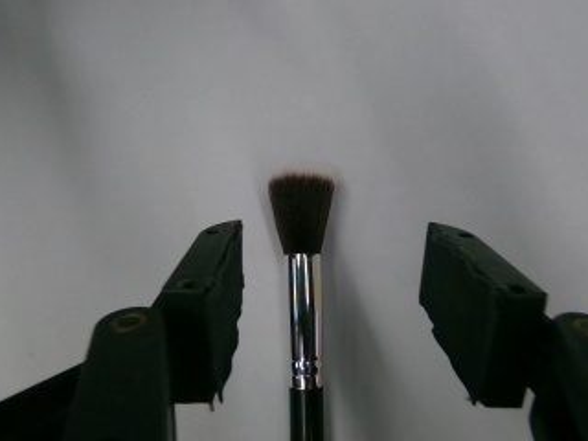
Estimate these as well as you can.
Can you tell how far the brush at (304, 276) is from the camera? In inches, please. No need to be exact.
about 6 in
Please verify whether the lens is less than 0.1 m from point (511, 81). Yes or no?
no
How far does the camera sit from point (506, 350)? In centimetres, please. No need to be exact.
about 7 cm
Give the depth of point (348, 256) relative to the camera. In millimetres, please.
about 153 mm
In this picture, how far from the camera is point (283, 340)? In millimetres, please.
about 148 mm
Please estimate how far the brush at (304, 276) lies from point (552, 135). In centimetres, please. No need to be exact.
about 11 cm
